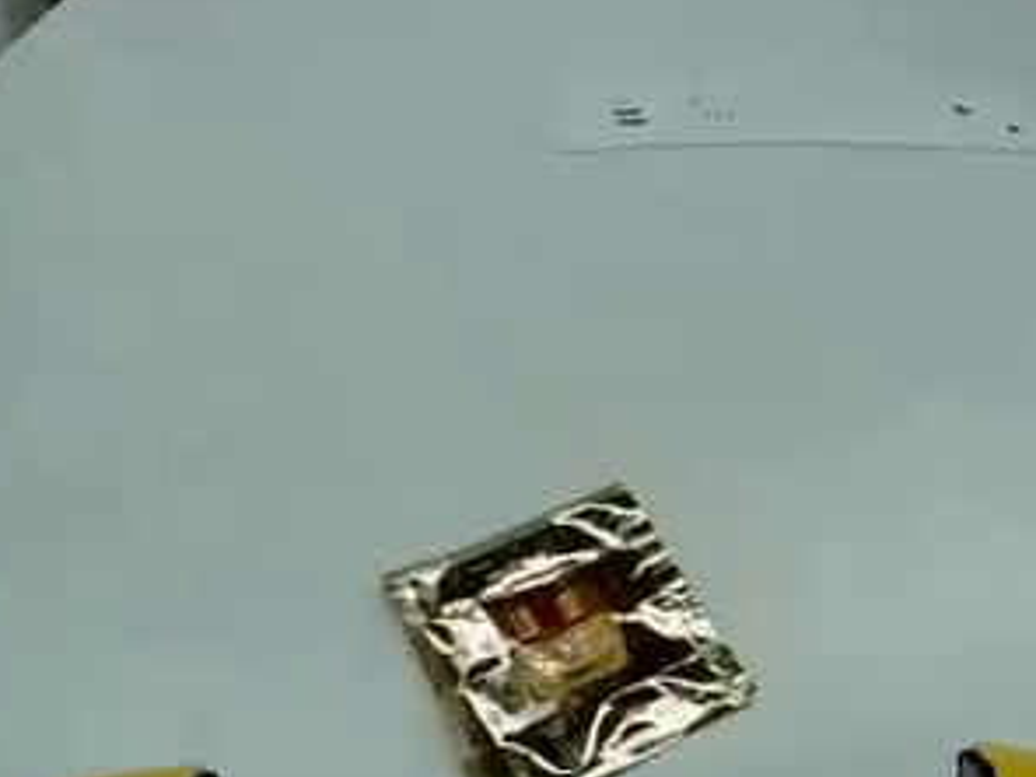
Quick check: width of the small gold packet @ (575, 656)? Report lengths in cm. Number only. 6
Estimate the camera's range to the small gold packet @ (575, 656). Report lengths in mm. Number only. 158
